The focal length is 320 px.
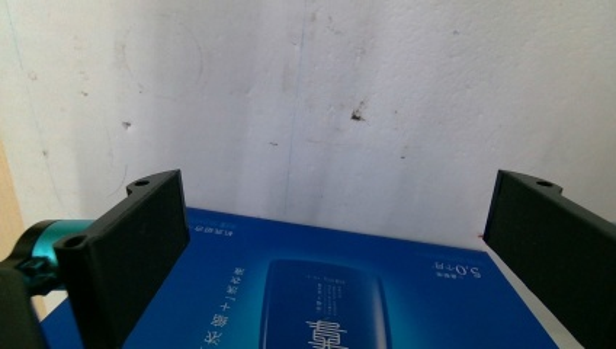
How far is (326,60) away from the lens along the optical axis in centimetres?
19.3

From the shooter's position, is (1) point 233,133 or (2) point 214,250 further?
(1) point 233,133

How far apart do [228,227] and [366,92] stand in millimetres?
129

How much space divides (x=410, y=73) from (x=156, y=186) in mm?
165

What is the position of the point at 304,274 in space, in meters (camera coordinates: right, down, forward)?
(-0.002, 0.058, 0.184)

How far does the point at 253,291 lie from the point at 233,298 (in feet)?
0.037

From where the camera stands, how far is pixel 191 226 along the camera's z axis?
0.212m

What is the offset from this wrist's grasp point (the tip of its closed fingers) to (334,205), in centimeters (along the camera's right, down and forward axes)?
(1.0, 1.5, 11.6)

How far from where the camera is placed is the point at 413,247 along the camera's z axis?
22.7 cm

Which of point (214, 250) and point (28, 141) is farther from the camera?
point (28, 141)

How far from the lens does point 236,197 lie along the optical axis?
9.05 inches

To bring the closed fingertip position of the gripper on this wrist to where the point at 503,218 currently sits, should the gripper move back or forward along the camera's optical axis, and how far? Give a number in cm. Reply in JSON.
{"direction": "back", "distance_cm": 1.9}

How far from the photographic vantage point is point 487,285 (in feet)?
0.654

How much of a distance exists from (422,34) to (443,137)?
0.217 ft

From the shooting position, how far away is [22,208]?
0.793ft

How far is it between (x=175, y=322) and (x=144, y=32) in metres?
0.166

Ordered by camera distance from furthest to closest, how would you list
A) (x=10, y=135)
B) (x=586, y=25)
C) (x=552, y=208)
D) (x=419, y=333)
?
1. (x=10, y=135)
2. (x=586, y=25)
3. (x=419, y=333)
4. (x=552, y=208)

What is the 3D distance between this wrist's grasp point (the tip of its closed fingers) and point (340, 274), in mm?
92

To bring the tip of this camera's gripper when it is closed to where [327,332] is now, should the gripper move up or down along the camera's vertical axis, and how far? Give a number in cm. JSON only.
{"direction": "down", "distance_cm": 6.7}

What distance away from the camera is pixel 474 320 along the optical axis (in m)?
0.171

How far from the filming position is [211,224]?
21.7cm

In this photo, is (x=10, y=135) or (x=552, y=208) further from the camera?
(x=10, y=135)

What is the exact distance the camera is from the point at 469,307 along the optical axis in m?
0.180

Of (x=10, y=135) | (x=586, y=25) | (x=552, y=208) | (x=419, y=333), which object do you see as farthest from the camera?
(x=10, y=135)

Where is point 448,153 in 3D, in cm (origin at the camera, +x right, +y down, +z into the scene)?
(9.4, -1.4, 21.1)

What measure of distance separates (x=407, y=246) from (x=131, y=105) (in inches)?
8.42

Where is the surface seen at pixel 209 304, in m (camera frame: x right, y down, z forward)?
(-0.048, 0.064, 0.154)
